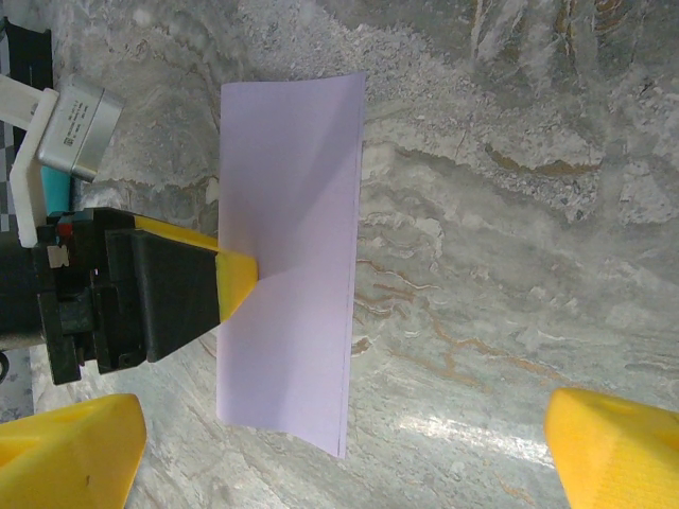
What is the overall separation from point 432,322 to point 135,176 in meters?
0.301

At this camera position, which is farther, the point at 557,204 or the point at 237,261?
the point at 237,261

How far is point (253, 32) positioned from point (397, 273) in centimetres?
17.3

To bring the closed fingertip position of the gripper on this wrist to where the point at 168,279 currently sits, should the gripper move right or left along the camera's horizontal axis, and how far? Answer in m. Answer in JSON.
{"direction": "left", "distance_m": 0.078}

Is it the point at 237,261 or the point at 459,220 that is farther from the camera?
the point at 237,261

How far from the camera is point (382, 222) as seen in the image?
0.637 ft

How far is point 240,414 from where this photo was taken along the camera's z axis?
0.277 metres

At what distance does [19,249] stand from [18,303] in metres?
0.025

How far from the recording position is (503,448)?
162mm

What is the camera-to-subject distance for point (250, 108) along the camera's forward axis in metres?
0.253

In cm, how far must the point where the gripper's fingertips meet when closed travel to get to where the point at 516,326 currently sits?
9.1

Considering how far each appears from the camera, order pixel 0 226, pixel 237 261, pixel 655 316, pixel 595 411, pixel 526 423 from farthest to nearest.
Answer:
pixel 0 226, pixel 237 261, pixel 526 423, pixel 655 316, pixel 595 411

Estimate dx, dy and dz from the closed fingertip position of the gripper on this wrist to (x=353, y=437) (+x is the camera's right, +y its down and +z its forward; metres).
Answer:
(0.006, 0.059, 0.119)

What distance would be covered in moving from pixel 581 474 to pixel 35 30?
70.6cm

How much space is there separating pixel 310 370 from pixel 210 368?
104 millimetres

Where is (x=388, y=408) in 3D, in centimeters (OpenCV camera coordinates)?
(2.3, 7.3, 19.7)

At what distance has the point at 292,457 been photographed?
0.802 feet

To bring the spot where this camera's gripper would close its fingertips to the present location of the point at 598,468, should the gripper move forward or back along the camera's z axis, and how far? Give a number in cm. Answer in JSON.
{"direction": "back", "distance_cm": 1.7}

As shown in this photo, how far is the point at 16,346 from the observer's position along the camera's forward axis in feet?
0.613

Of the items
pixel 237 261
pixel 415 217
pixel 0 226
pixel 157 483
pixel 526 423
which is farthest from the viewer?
pixel 0 226

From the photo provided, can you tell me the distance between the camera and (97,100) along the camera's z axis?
179 millimetres

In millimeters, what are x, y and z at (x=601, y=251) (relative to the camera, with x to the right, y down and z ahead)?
(87, -1, 137)

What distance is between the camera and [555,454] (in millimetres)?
91

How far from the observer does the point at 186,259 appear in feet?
0.619

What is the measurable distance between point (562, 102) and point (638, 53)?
0.024m

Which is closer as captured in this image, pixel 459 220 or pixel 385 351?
pixel 459 220

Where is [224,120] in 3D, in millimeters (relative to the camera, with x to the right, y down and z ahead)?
(-77, -89, 271)
